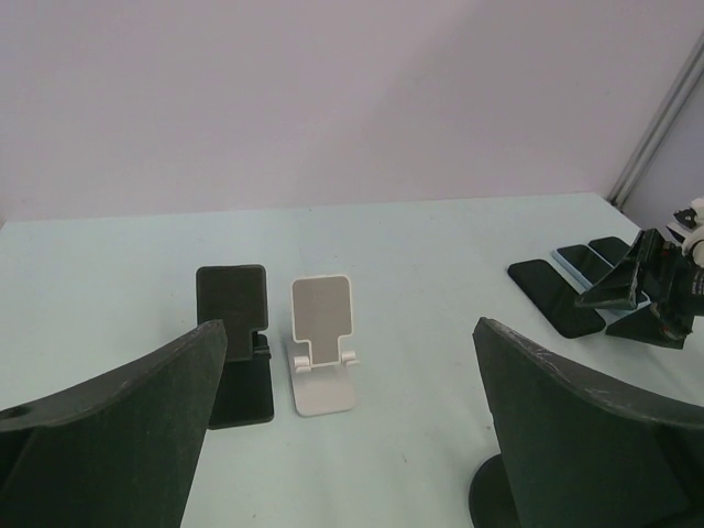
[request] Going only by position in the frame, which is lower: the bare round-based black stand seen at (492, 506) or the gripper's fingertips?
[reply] the bare round-based black stand seen at (492, 506)
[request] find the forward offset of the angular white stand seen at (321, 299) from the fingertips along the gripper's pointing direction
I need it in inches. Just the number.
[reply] 7.0
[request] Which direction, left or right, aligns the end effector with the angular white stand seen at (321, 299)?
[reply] left
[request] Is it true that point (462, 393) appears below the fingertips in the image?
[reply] yes
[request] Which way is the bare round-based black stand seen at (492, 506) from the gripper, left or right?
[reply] right
